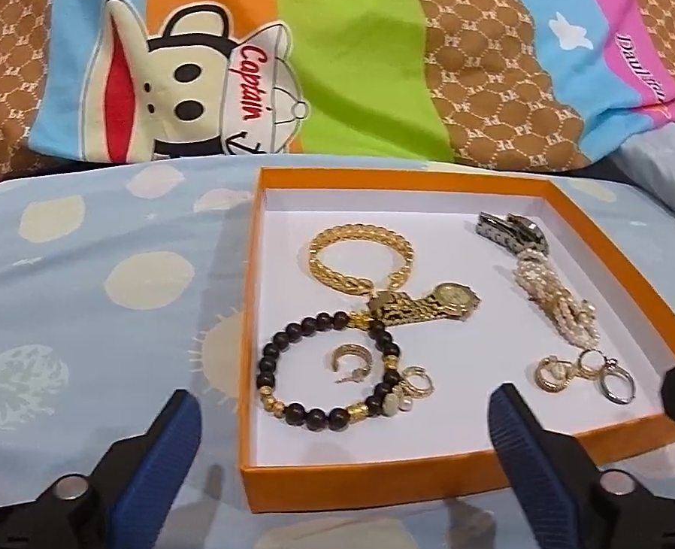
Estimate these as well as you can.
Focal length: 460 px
### distance camera the point at (325, 394)
Measure in m. Just the number.
0.184

### From the camera, how far is the pale blue cushion at (41, 320)? Measure in m. Just the number.
0.200

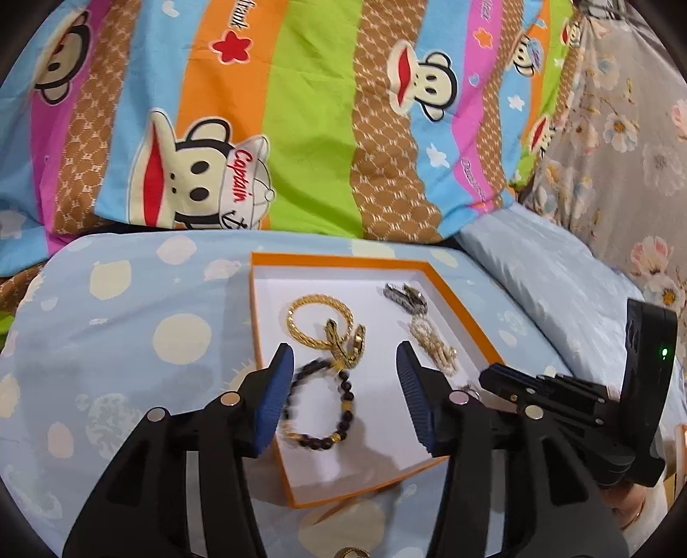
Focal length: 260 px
### distance camera the point at (326, 359)
Measure in m. Just the number.
0.198

### From the camera, how far is the point at (320, 224)? Measure in m. Just the number.
0.388

